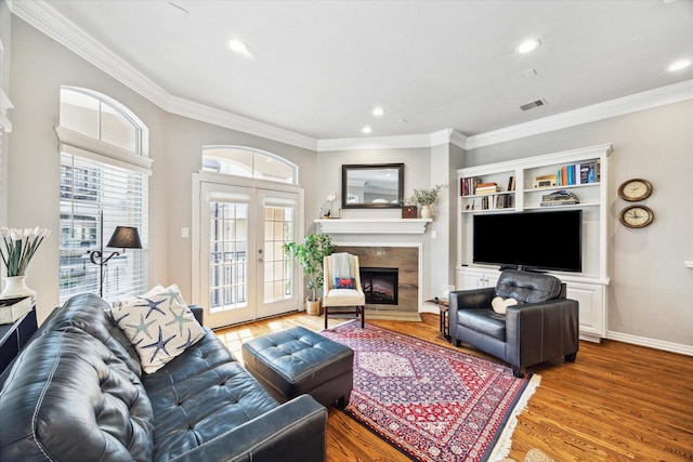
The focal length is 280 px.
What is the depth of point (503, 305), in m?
2.893
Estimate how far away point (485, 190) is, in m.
3.979
